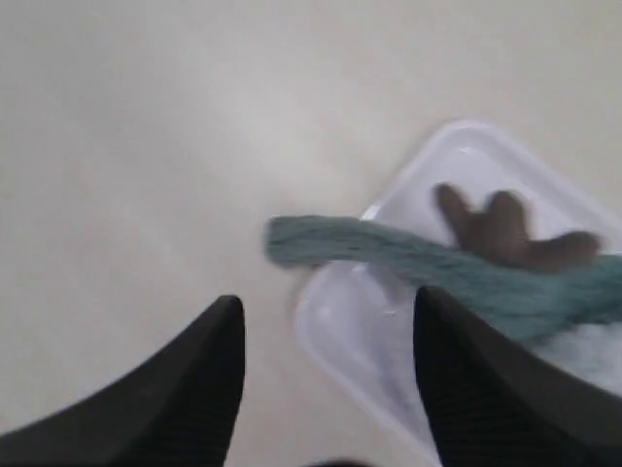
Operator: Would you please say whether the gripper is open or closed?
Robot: The gripper is open.
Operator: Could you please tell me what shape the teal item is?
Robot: It is a long, narrow strip.
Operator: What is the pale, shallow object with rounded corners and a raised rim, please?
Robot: It is a tray.
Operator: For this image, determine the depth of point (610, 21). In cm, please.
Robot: About 32.8cm
